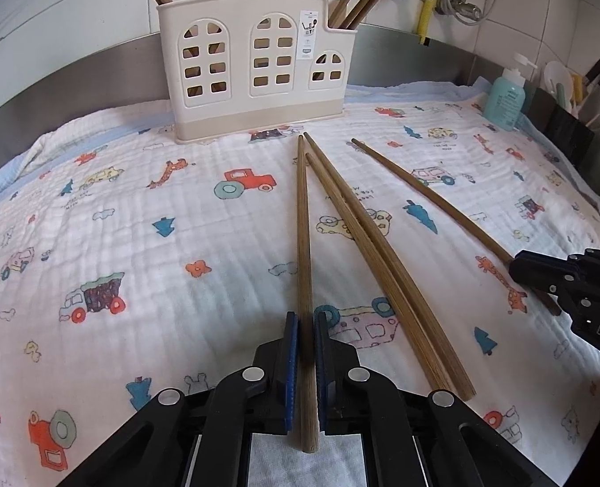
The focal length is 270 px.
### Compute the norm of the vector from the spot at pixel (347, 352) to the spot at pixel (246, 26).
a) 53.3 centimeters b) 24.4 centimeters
b

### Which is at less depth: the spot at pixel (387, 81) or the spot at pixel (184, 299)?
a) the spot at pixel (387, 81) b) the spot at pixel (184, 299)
b

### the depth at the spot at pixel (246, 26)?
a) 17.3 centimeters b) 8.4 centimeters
a

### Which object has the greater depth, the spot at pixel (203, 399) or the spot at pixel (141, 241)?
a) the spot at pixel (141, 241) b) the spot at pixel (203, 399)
a

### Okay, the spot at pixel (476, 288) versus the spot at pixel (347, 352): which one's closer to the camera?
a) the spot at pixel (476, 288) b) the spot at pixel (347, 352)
b

